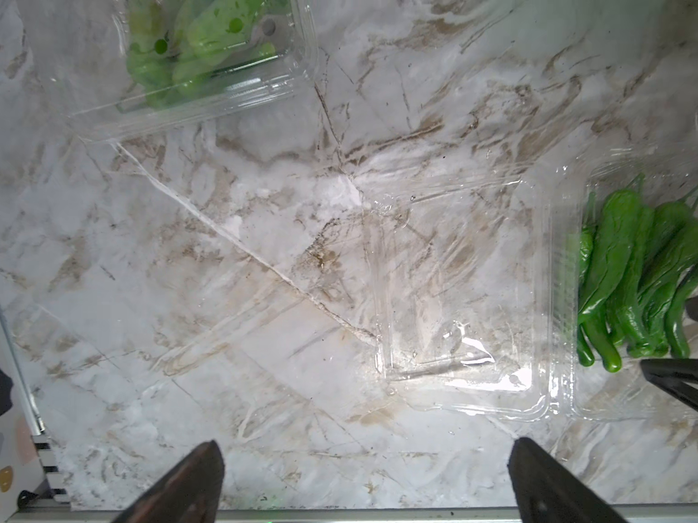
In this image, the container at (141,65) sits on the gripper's left.
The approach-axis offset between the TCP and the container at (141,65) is 17cm.
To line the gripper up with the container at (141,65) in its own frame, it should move 14cm left and 12cm up.
